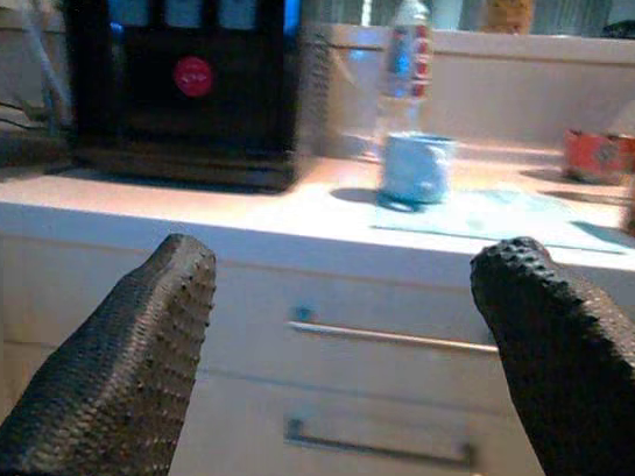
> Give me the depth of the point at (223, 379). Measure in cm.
44.5 cm
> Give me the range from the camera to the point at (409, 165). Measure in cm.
50.5 cm
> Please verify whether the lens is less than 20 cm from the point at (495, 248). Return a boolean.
True
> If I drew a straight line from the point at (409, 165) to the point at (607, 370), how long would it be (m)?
0.455 m
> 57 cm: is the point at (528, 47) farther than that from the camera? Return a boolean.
True
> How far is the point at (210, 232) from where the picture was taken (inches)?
15.9 in
